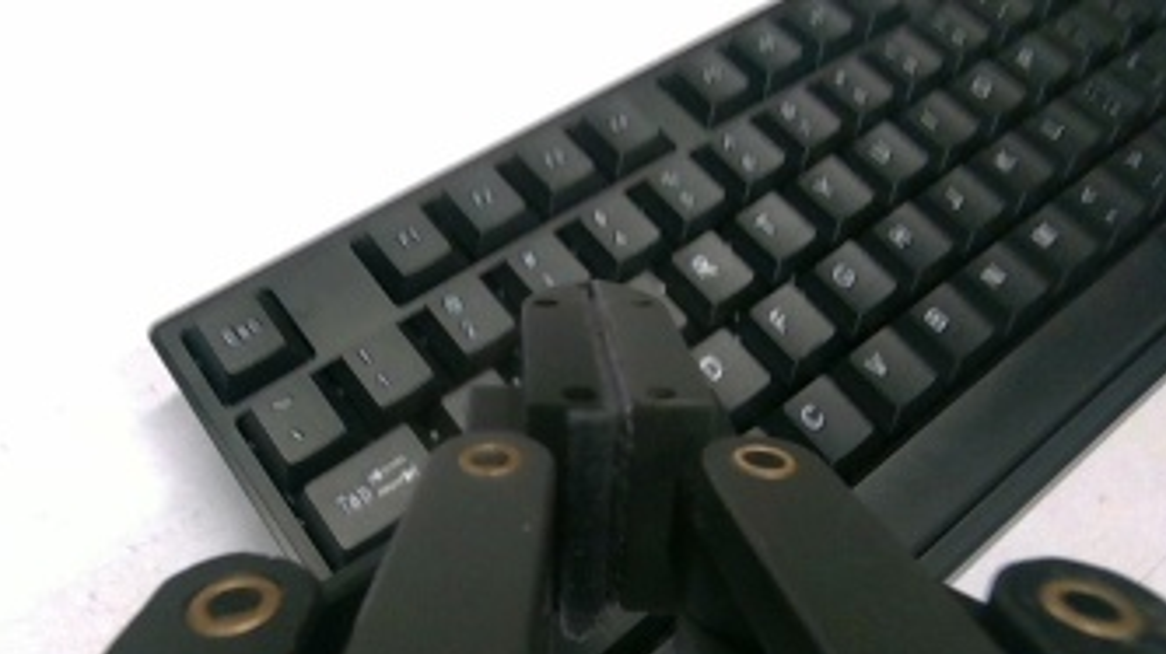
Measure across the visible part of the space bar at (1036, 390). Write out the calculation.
True size ≈ 1.5 cm
Opposite edges: (1009, 359), (1062, 419)
Size in the image = sqrt((1062 - 1009)^2 + (419 - 359)^2) = 80 px
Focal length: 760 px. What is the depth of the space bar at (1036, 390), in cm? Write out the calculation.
Distance from the camera = focal length * true size / size in the image = 760 * 1.5 / 80 = 14.2 cm
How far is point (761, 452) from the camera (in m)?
0.080
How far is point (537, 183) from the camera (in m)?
0.163
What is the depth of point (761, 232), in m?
0.160
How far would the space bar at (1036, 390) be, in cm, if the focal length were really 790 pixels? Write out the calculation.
Distance from the camera = focal length * true size / size in the image = 790 * 1.5 / 80 = 14.8 cm
